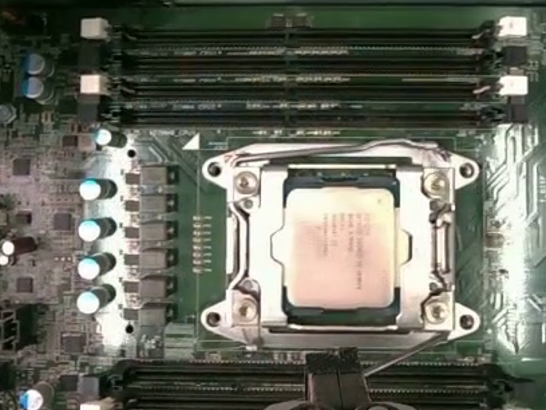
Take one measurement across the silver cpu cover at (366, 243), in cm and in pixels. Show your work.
Real size ≈ 8.2 cm
Endpoints: (227, 245), (452, 243)
Size in the image = √((452 − 227)² + (245 − 243)²) = 225 px
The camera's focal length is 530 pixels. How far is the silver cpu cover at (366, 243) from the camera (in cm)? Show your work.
Distance = focal length × real size / size in the image = 530 × 8.2 / 225 = 19.3 cm
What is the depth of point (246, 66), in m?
0.198
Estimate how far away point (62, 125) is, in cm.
20.2
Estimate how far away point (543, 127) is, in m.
0.199
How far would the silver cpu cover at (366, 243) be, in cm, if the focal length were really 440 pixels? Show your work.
Distance = focal length × real size / size in the image = 440 × 8.2 / 225 = 16.0 cm
